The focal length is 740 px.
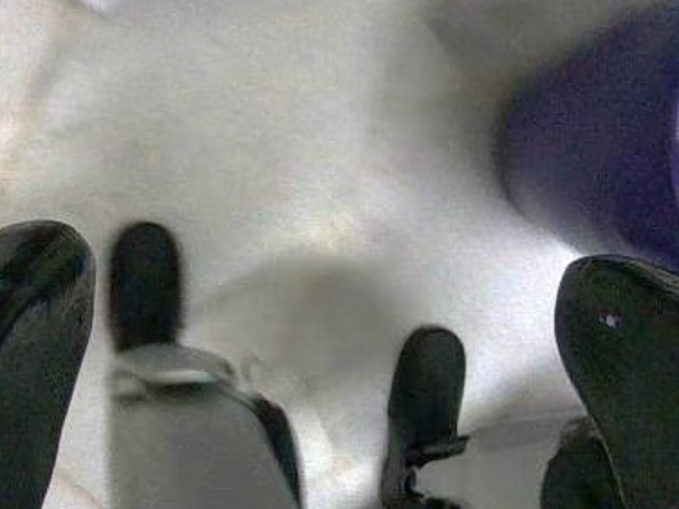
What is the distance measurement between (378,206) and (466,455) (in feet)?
0.789

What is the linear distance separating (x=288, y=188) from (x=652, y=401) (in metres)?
0.576

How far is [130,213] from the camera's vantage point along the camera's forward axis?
622mm

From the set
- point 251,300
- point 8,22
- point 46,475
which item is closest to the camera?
point 46,475

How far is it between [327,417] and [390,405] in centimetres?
6.2

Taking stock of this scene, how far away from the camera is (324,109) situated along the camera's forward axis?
25.54 inches

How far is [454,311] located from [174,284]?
10.49 inches

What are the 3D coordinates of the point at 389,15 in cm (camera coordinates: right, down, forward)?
(4.3, -21.3, 65.1)

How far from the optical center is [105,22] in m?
0.590

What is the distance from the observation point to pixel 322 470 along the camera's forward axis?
690 millimetres

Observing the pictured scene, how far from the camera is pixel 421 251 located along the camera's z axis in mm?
691

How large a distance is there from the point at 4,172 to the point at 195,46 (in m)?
0.193

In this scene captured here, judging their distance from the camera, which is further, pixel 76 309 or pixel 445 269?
pixel 445 269

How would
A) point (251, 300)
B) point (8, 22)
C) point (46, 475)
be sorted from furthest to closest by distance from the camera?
1. point (251, 300)
2. point (8, 22)
3. point (46, 475)

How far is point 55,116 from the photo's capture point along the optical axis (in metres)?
0.594

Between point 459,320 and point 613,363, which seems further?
point 459,320

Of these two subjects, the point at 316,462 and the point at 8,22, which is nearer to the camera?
the point at 8,22

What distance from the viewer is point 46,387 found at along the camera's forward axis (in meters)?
0.081

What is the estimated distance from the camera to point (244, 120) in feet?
2.074

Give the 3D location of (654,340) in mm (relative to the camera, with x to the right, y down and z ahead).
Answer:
(35, 9, 85)

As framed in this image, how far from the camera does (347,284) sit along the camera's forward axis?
67.8 cm

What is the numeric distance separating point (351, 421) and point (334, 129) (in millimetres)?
271

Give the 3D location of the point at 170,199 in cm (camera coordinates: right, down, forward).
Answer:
(-14.7, -4.7, 62.8)
